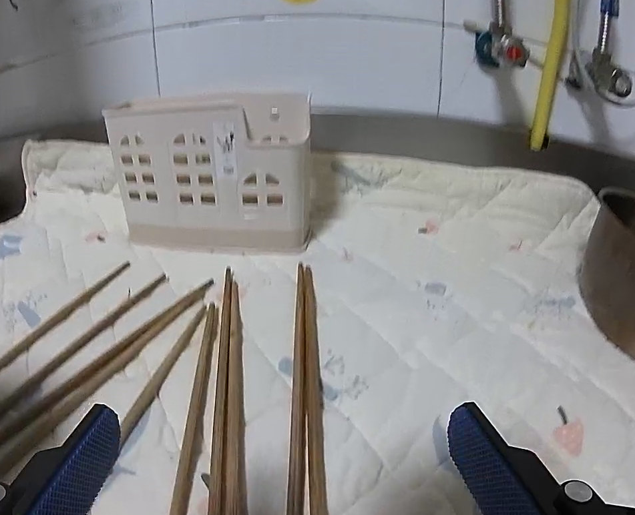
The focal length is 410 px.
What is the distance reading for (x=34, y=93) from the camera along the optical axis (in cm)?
45.1

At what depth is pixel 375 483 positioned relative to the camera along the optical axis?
189mm

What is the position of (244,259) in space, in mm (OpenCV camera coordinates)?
(-67, 1, 378)

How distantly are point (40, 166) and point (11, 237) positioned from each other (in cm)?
11.9

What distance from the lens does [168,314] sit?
0.30 m

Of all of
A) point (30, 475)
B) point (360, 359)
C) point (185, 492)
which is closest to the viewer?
point (30, 475)

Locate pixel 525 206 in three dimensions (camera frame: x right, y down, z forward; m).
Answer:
(0.241, -0.062, 0.430)

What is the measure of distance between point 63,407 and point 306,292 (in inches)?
7.94

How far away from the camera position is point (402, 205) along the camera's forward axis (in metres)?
0.45

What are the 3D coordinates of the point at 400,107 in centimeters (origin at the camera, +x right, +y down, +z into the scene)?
(9.7, -17.2, 44.2)

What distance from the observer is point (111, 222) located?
44.1 centimetres

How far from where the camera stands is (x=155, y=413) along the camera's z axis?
22.4cm

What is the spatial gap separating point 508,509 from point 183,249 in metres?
0.37

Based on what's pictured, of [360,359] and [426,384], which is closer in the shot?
[426,384]

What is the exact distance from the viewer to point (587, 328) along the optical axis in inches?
11.64

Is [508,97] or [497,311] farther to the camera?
[508,97]

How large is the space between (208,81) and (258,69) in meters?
0.06

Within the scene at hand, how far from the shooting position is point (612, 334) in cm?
27.7

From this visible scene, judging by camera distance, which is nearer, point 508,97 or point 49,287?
point 49,287

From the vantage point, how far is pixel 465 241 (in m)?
0.41

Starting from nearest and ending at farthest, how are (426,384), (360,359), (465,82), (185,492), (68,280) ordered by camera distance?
1. (185,492)
2. (426,384)
3. (360,359)
4. (68,280)
5. (465,82)

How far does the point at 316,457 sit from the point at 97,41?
520 mm

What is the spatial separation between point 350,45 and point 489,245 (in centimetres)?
26.2
